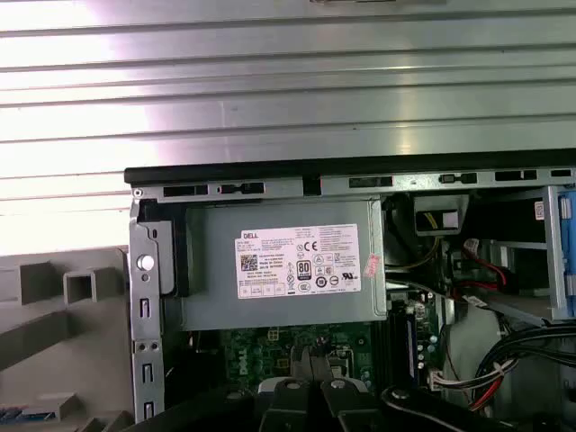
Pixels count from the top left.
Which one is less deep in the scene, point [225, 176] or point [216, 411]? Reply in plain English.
Of point [225, 176] and point [216, 411], the lower depth value goes to point [216, 411].
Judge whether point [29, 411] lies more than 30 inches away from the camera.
no
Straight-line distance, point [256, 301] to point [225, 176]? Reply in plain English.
A string stretched from point [256, 301] to point [225, 176] would measure 3.1 inches.
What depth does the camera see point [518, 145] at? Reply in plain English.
In this image, the depth of point [518, 145] is roughly 15.4 inches.
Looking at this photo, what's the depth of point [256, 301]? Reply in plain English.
Along the camera's viewing axis, point [256, 301] is 8.8 inches out.
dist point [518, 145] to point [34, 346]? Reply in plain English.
The 3D distance between point [518, 145] and point [34, 346] comes to 20.8 inches.
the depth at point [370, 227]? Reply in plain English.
The camera sees point [370, 227] at a depth of 8.9 inches.
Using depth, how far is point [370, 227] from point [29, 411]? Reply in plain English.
A string stretched from point [370, 227] to point [29, 411] would measure 14.7 inches.
